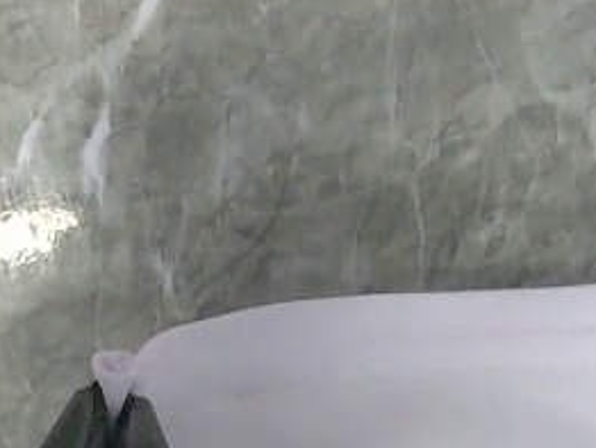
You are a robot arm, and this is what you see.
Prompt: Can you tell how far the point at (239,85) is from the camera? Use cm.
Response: 21.6

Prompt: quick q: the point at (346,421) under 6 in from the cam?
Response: no

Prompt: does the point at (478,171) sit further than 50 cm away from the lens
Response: no

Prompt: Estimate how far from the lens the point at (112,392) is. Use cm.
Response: 14.1

